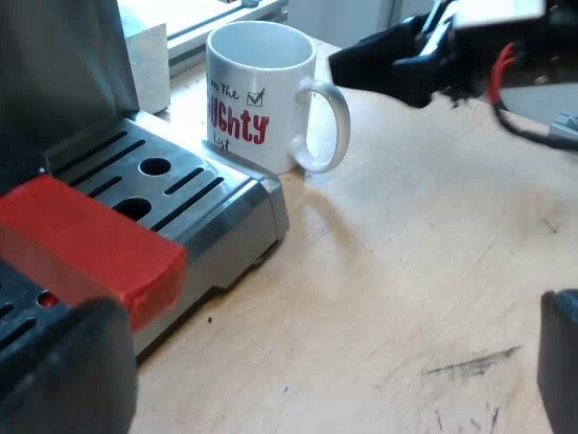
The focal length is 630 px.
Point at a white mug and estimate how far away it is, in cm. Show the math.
Pixel: (267, 81)
Endpoints: (208, 97), (343, 97)
Span in pixels = 343 - 208 = 135 px
True span ≈ 10.1 cm
Depth = focal length · true span / span in pixels = 630 · 10.1 / 135 = 47.1 cm
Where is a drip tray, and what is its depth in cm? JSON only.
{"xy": [217, 204], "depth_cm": 37.3}
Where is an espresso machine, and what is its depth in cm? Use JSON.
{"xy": [66, 122], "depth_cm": 39.7}
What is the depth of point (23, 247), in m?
0.149
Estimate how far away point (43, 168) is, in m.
0.164
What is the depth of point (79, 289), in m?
0.144
